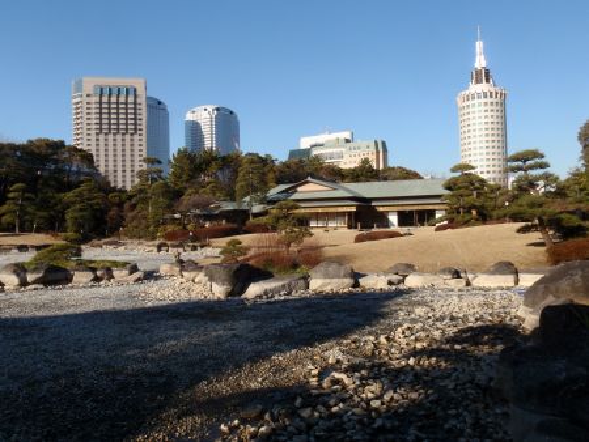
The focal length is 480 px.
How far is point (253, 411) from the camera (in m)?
3.617
